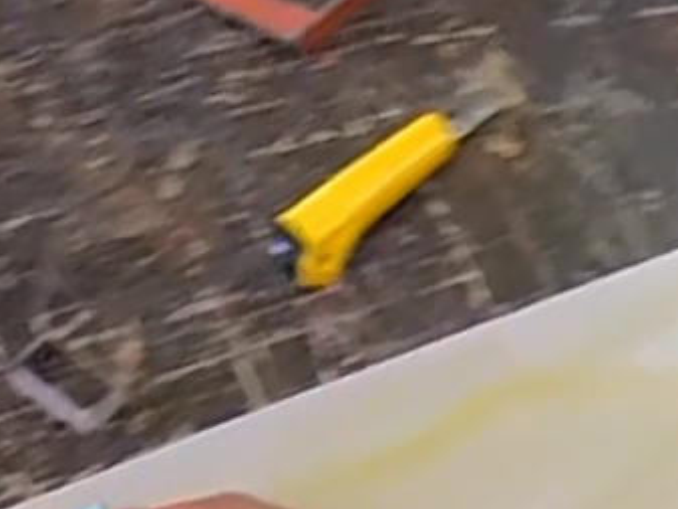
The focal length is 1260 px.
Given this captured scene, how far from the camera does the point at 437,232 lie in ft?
2.193

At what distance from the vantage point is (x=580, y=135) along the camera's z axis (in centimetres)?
70.9

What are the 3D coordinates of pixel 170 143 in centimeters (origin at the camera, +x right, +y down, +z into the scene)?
(-9.6, -6.3, 72.2)

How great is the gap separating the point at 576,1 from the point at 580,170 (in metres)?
0.147

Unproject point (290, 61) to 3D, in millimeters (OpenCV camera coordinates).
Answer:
(-29, -116, 756)

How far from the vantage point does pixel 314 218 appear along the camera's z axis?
636 millimetres

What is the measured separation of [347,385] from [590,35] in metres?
0.299

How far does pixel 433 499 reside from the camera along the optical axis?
591 mm

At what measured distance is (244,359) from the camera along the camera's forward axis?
62.7 cm

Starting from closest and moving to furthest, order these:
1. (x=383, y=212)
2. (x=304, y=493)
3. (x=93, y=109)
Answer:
(x=304, y=493)
(x=383, y=212)
(x=93, y=109)

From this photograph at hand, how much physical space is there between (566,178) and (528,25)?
0.137 m

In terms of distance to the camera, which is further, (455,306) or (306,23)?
(306,23)

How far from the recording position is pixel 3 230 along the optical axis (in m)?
0.682

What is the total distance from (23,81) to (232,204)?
0.164m

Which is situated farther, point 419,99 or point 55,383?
point 419,99

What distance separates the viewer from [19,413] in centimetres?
60.6

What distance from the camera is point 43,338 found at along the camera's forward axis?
2.075 feet

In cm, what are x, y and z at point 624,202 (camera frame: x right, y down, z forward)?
(15.6, -2.9, 67.9)

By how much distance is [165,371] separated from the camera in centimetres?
62.2

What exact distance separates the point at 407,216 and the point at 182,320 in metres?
0.133

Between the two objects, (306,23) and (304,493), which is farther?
(306,23)

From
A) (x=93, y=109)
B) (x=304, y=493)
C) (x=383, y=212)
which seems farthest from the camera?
(x=93, y=109)

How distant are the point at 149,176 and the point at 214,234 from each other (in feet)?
0.191
